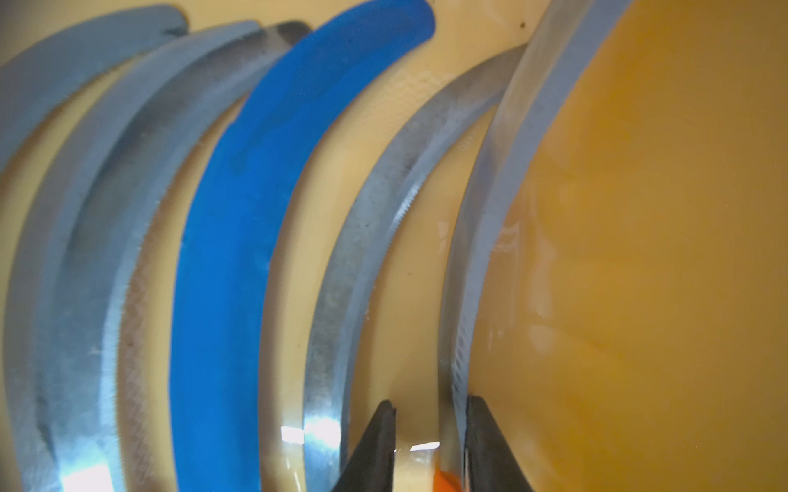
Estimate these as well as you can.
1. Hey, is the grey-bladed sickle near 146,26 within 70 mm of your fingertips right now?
No.
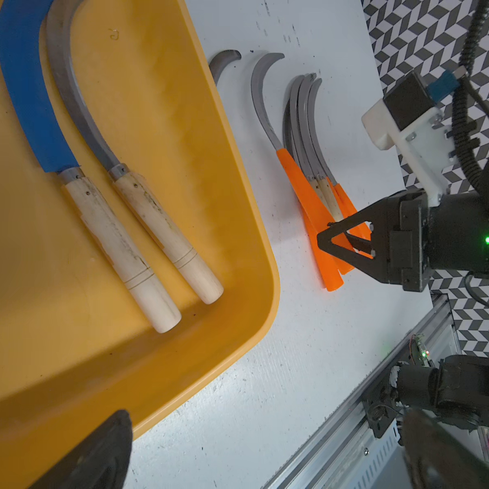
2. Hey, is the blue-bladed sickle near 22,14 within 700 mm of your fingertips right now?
Yes.
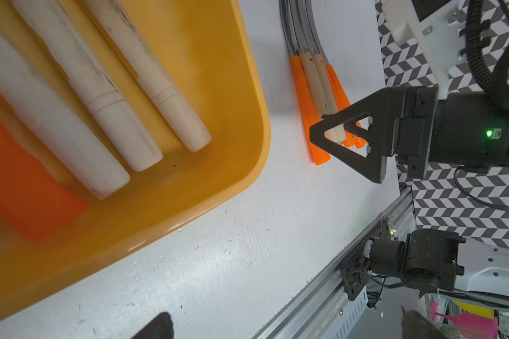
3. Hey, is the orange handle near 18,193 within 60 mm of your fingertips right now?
No.
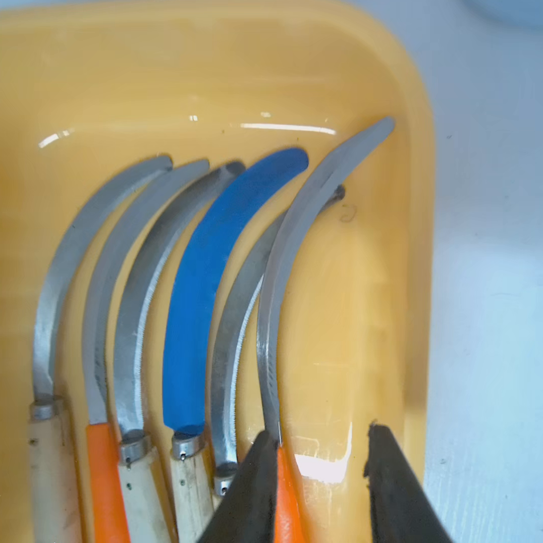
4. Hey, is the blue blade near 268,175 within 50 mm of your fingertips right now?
No.
